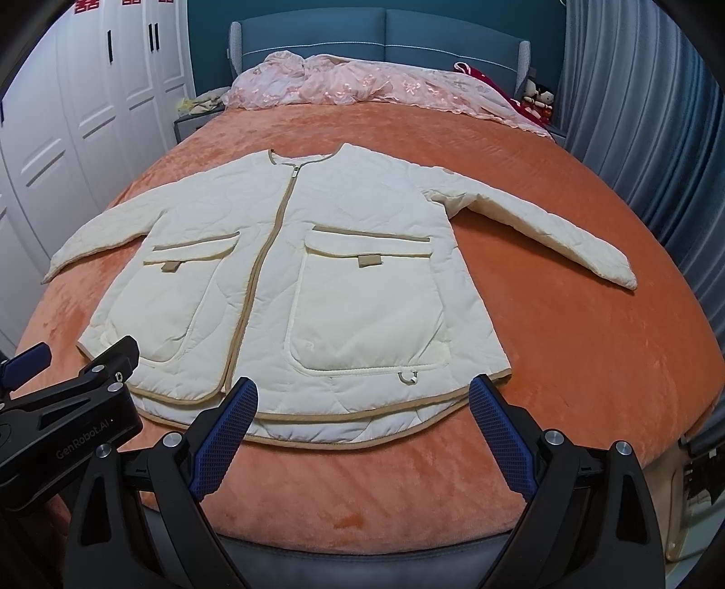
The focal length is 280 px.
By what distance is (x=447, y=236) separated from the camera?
0.38 metres

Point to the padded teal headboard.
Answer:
[385,36]

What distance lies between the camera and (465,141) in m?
0.77

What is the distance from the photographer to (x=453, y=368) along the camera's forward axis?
0.25m

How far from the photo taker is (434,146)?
686mm

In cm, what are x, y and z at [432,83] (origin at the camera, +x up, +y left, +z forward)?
(112.4, -34.5, 106.6)

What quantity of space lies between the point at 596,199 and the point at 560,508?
0.96m

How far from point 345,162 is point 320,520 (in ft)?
1.90

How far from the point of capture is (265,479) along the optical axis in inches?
7.82

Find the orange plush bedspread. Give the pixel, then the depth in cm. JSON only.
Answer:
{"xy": [589, 340], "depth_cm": 28.9}

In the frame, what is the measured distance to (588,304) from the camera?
33.0cm

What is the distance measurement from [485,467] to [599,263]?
0.41m

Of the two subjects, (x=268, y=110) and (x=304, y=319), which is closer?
(x=304, y=319)

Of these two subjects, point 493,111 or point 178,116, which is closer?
point 493,111

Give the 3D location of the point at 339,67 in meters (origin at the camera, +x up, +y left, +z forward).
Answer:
(1.236, 0.133, 1.069)

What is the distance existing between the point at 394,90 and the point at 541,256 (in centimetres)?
118.7

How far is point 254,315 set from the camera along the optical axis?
0.28m

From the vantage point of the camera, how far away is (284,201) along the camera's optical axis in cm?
43.7

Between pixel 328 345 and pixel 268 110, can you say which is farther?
pixel 268 110
